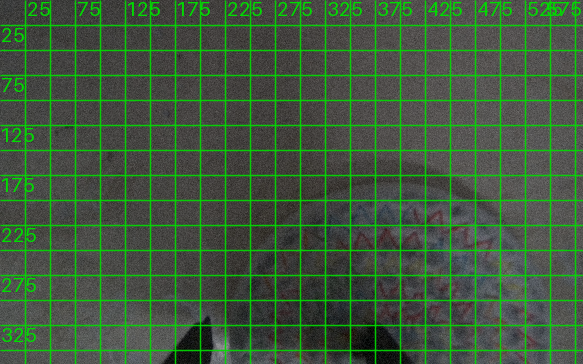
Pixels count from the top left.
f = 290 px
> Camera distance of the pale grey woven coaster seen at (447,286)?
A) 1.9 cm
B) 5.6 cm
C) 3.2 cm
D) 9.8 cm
D
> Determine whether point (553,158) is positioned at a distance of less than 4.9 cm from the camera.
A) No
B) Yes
A
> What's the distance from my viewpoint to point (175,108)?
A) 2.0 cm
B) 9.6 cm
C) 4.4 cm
B
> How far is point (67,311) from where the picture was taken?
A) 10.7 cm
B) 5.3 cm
A
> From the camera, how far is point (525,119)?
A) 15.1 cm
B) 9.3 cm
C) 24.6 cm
B
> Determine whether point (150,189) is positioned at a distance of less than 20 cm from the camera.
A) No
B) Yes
B
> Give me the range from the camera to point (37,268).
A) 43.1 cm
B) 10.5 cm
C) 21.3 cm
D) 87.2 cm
B
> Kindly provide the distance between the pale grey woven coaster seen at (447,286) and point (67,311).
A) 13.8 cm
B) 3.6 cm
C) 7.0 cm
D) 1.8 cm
A
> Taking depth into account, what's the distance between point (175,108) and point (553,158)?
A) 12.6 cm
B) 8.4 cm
A
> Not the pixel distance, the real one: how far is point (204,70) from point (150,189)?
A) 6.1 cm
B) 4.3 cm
B
